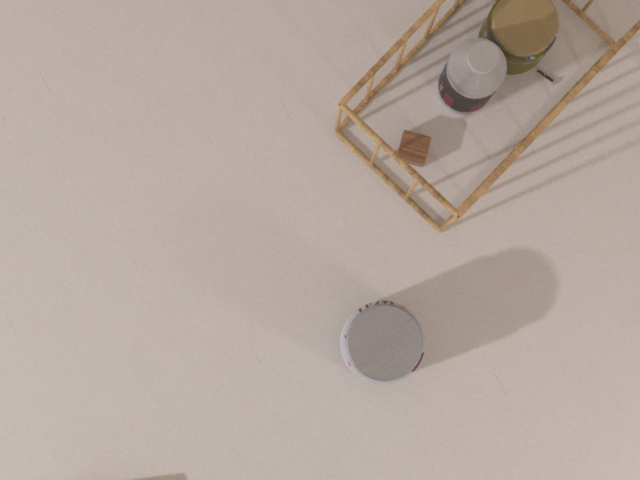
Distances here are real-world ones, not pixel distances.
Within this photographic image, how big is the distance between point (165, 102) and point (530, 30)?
1.276 feet

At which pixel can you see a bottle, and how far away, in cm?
[471,76], 142.4 cm

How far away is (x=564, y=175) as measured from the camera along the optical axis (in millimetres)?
1562

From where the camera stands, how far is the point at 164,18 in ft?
5.148

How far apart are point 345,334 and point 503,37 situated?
0.333m

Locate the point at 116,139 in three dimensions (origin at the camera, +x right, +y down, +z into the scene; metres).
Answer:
(-0.214, -0.106, 1.559)

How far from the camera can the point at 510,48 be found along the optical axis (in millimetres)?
1467

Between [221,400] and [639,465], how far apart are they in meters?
0.440

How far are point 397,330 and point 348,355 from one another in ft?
0.176

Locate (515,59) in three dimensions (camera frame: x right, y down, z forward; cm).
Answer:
(19.6, -18.1, 148.6)

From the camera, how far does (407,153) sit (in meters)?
1.532

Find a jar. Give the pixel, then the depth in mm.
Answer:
[521,31], 1468 mm

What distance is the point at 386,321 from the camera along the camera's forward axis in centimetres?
144.4

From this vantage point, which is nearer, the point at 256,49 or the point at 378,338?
the point at 378,338

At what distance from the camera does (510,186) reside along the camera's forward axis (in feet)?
5.120

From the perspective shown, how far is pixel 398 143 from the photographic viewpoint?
1.562 meters

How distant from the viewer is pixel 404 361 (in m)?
1.441
